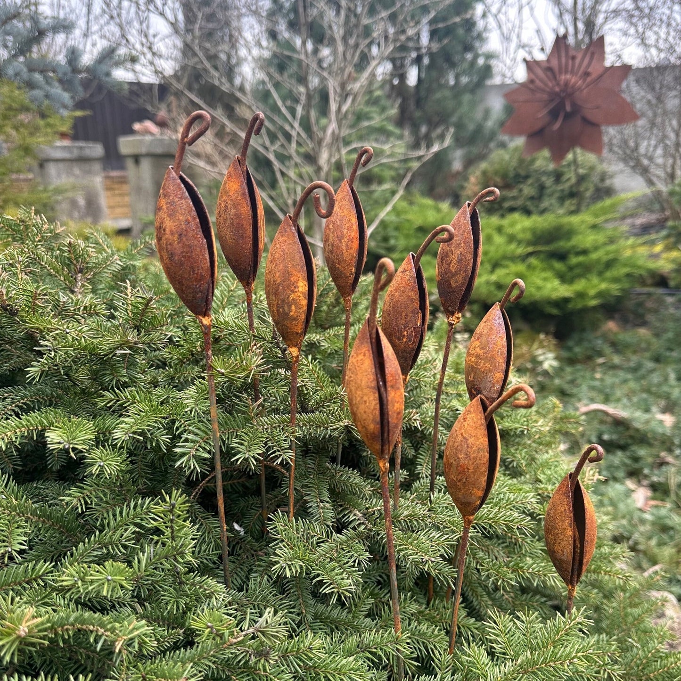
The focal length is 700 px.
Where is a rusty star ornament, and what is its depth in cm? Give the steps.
Location: (568, 101)
Edge pixels: (505, 133), (624, 64)
Span in pixels = √((624 - 505)² + (133 - 64)²) = 138 px
Actual span ≈ 34.8 cm
Depth = focal length · actual span / span in pixels = 700 · 34.8 / 138 = 176.5 cm
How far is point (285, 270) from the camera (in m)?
0.655
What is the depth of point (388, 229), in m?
2.229
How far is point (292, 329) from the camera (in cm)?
66.7
